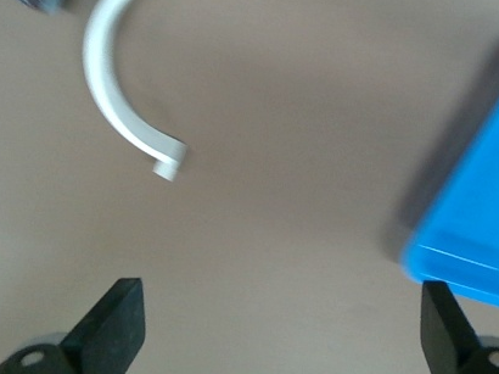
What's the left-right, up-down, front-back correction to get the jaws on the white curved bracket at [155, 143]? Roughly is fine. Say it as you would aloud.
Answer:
Left one hundred twenty millimetres / up twenty-nine millimetres / forward two hundred twenty-nine millimetres.
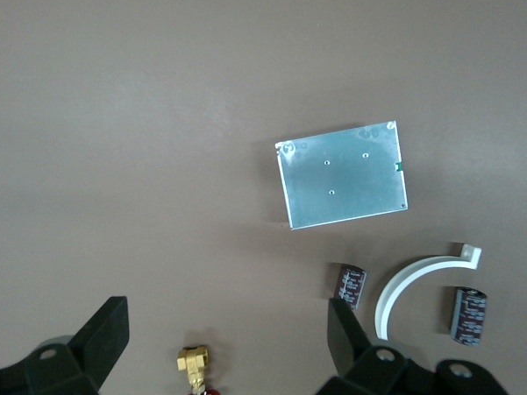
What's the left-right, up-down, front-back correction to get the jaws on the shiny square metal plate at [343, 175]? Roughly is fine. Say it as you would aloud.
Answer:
Right one hundred twelve millimetres / up fifty-eight millimetres / forward two hundred eleven millimetres.
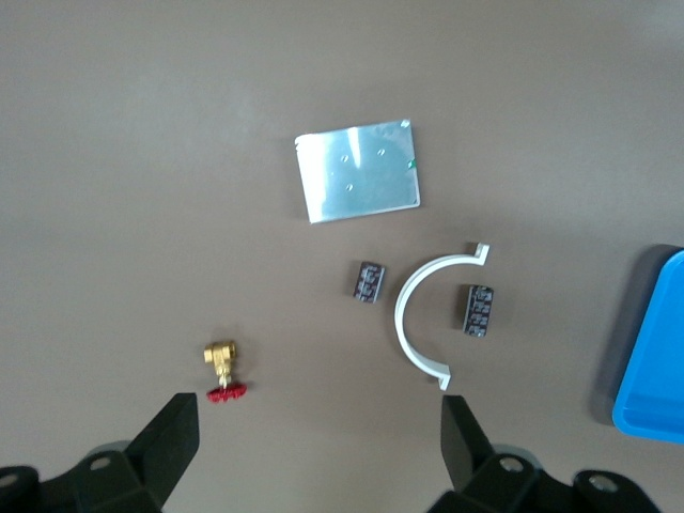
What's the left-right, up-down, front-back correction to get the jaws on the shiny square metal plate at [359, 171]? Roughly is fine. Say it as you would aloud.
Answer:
Right twenty-six millimetres / up one hundred thirty-seven millimetres / forward three hundred twenty-four millimetres.
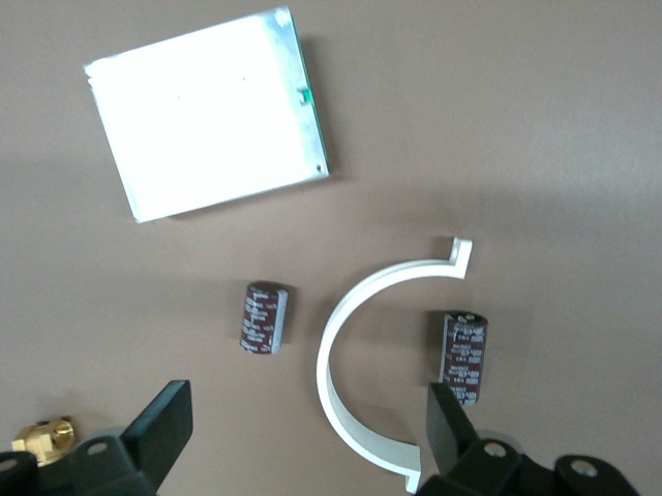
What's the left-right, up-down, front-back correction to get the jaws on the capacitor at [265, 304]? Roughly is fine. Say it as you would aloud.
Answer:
Left thirty-seven millimetres / up sixteen millimetres / forward one hundred fifteen millimetres.
